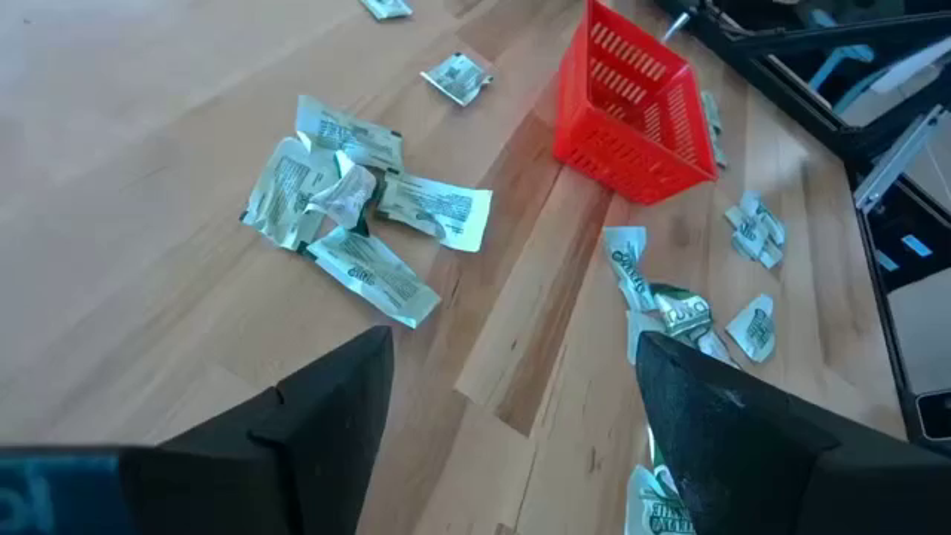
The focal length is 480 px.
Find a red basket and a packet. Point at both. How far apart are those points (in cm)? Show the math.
Red basket: at (632, 140), depth ≈ 31.6 cm
Packet: at (354, 257), depth ≈ 22.9 cm
Offset in the image plane ≈ 17.9 cm
Depth offset = 31.6 − 22.9 = 8.7 cm
Straight-line distance = √(offset in the image plane² + depth offset²) = √(17.9² + 8.7²) = 19.9 cm
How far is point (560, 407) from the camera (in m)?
0.25
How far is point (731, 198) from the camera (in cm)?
45.6
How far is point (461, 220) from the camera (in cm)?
26.6
